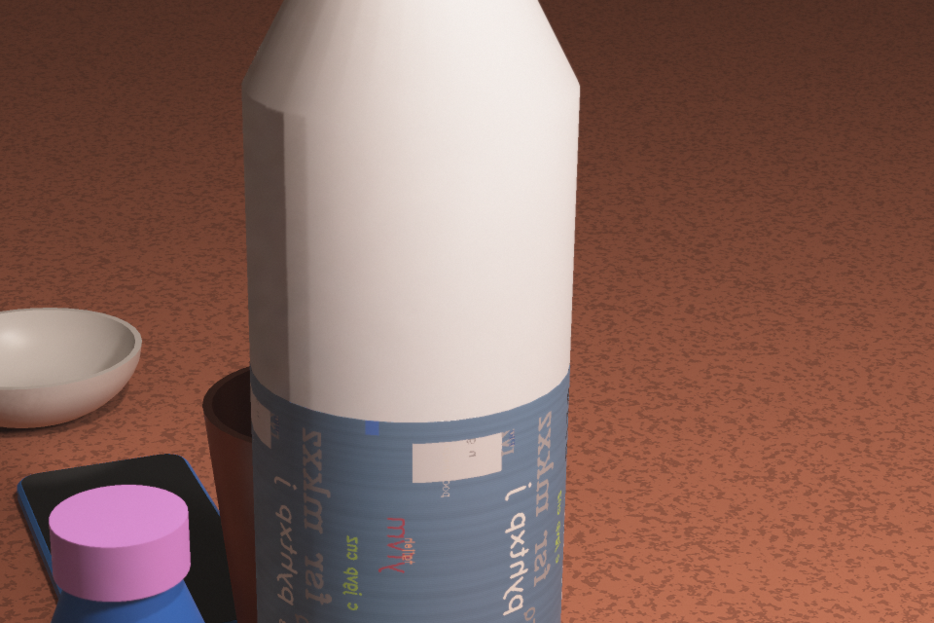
**Question:** I need to know if the spot at pixel (283,252) is closer than 750 millimeters to the camera.
**Answer:** Yes

**Question:** What's the as-the-crow-flies distance from the spot at pixel (270,390) to the spot at pixel (371,218)? A rough figure will do. Reply in plain English.
**Answer:** About 63 millimeters, straight-line.

**Question:** Determine the distance from the spot at pixel (7,274) to the spot at pixel (900,96). A rough figure will do. Reply in plain English.
**Answer:** Close to 748 millimeters.

**Question:** For this image, determine the depth of the spot at pixel (218,96). A rough figure will do. Reply in plain English.
**Answer:** 1410 millimeters or so.

**Question:** Is it the case that the spot at pixel (900,96) lies farther from the camera than the spot at pixel (551,446)?
**Answer:** Yes

**Question:** Say the depth of the spot at pixel (371,218). A rough figure will do. Reply in plain English.
**Answer:** Roughly 444 millimeters.

**Question:** Distance from the spot at pixel (218,96) to the spot at pixel (551,446)? A rough figure will do. Reply in plain English.
**Answer:** Straight line: 967 millimeters.

**Question:** What's the depth of the spot at pixel (7,274) in this frame? A rough figure will do. Reply in plain English.
**Answer:** Approximately 1021 millimeters.

